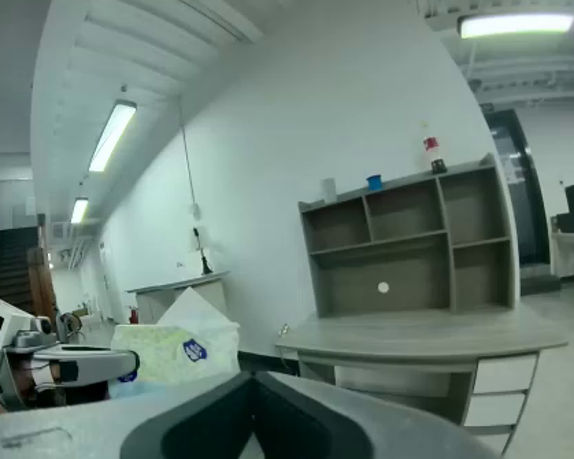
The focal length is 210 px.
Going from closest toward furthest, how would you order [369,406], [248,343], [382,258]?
[369,406], [382,258], [248,343]

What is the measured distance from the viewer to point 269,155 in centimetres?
132.2

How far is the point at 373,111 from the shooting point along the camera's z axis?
39.82 inches

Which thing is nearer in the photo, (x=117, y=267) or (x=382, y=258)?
(x=382, y=258)

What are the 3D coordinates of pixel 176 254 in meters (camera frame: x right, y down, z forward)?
(-1.097, 0.220, 1.854)

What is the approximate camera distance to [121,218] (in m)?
2.73

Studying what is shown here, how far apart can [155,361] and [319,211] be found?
1.06 m

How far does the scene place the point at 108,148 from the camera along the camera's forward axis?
1679 mm

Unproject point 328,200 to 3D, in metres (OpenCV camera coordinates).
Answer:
(0.200, -0.141, 1.023)

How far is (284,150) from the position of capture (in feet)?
4.17

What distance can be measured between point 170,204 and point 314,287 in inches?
66.51

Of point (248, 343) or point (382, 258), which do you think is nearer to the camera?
point (382, 258)

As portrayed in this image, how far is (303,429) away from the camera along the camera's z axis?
5.7 cm

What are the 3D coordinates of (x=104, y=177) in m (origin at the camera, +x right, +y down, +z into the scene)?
(-2.868, -0.981, 2.598)

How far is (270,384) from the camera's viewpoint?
85 millimetres

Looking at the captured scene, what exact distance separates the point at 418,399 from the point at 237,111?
2.06 m

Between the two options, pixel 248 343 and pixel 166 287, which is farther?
pixel 248 343

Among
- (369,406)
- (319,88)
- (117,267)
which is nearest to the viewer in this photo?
(369,406)

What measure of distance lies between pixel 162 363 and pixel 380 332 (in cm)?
78.6

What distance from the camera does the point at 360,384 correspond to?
3.117 feet

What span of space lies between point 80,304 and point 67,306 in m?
0.32

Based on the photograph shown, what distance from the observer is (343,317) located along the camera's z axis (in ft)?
3.15

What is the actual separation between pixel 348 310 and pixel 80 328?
537.0 cm
